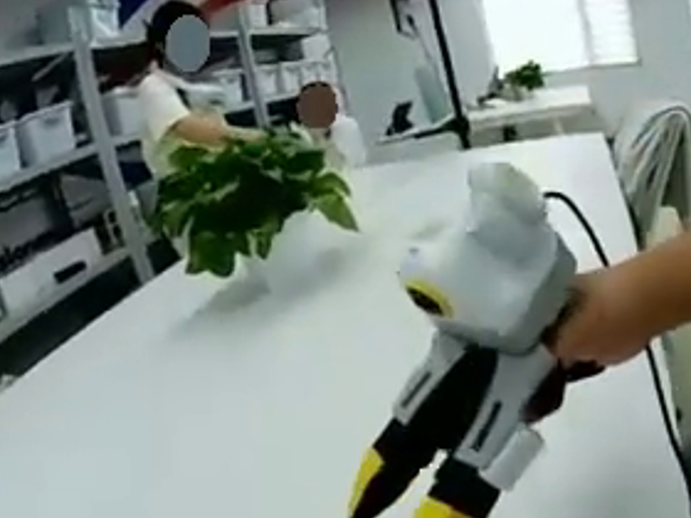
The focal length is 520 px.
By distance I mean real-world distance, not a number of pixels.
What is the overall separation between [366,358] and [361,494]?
0.34 m

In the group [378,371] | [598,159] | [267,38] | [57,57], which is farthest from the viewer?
[267,38]

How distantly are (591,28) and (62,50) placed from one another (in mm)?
4998

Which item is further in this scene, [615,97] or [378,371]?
[615,97]

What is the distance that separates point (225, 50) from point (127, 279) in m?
1.90

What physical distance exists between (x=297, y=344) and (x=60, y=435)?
1.291 ft

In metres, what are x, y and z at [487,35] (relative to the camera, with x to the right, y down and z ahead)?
(1.443, -2.522, 5.286)

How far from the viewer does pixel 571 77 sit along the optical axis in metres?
5.10

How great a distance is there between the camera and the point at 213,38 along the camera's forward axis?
10.917 feet

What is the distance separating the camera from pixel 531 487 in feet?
1.12

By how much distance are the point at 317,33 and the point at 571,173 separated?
3.86 meters

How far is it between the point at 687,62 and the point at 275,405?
5.82 meters

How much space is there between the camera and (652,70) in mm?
4671

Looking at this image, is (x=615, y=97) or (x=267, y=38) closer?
(x=267, y=38)

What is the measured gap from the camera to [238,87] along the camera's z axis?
3.52 meters

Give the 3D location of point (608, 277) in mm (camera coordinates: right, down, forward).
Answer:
(143, 8, 260)

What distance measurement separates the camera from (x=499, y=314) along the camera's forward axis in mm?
224

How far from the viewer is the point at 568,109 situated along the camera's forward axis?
3.23 m

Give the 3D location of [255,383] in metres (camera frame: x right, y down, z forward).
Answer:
(-0.116, 0.151, 0.635)

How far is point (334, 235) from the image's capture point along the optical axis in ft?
3.98

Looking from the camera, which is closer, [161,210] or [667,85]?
[161,210]

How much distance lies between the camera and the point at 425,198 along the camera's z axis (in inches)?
52.40

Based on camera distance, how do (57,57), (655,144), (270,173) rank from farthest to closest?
(57,57) → (655,144) → (270,173)
